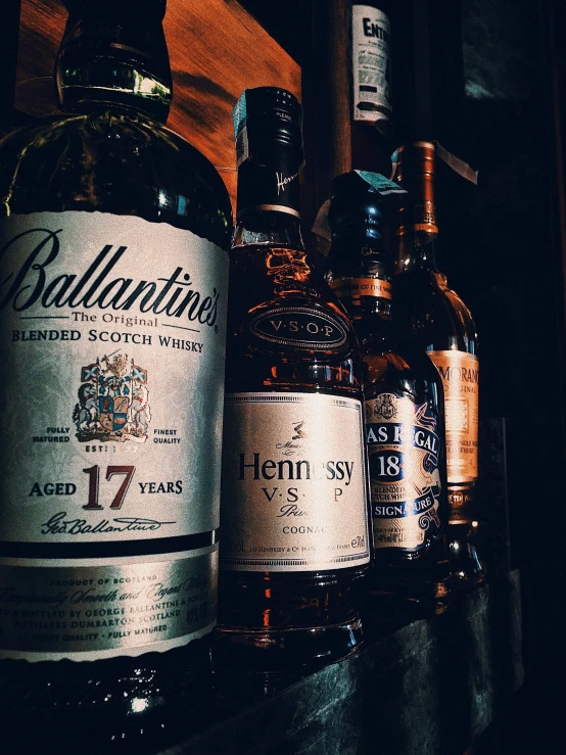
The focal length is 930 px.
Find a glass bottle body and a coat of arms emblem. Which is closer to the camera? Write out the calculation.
Glass bottle body: at (279, 368), depth ≈ 40.6 cm
Coat of arms emblem: at (112, 402), depth ≈ 32.4 cm
Depths: 32.4 < 40.6
Closer: coat of arms emblem
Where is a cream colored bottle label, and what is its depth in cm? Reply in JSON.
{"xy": [292, 484], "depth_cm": 38.5}
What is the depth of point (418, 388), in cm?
50.6
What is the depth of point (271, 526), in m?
0.382
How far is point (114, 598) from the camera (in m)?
0.317
